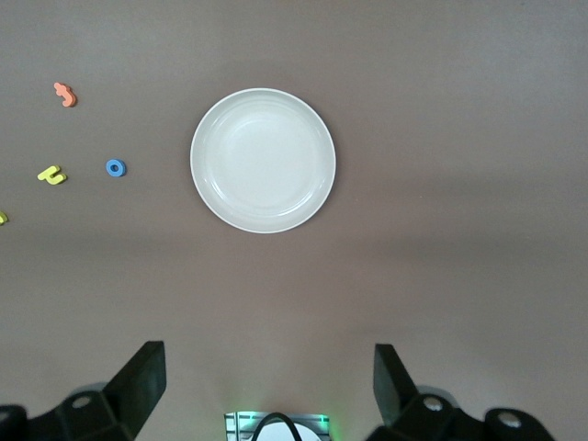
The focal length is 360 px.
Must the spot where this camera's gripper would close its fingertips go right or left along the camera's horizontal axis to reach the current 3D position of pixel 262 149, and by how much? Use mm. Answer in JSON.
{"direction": "left", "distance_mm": 37}

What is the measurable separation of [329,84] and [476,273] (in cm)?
36.6

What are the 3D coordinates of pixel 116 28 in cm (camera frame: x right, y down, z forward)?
(-23.3, -25.1, 45.5)

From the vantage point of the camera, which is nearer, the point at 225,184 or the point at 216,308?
the point at 225,184

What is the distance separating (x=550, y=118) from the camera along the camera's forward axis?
478mm

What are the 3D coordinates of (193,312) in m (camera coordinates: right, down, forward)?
(-0.173, 0.153, 0.596)

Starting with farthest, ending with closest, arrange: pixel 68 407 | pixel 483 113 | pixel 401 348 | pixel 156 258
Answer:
pixel 401 348, pixel 156 258, pixel 483 113, pixel 68 407

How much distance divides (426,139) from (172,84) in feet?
1.17

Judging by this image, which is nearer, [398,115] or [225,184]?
[398,115]

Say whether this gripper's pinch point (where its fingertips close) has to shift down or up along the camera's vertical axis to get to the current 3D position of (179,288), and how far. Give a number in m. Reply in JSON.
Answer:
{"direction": "down", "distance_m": 0.050}

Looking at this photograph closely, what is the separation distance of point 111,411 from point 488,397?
715 mm

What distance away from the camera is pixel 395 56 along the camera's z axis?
1.501ft

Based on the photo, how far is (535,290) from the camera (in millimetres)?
564

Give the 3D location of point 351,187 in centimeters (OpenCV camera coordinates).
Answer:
(8.0, -4.9, 51.7)

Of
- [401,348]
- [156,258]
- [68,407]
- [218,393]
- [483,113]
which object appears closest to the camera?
[68,407]

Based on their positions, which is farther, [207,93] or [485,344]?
[485,344]

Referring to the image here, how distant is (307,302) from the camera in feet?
1.91

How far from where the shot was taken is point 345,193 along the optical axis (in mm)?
520

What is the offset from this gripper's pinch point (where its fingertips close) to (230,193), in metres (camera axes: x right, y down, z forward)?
(-0.086, -0.101, 0.354)

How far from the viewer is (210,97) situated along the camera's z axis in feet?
1.58

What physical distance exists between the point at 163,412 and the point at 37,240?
0.39 meters

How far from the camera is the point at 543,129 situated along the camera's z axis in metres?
0.48

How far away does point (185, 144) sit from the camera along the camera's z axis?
0.50 m

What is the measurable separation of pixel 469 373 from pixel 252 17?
2.171 feet

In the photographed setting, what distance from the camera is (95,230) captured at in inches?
21.68

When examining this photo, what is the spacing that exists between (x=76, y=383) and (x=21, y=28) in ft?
1.93

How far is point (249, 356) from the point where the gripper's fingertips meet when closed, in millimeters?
497
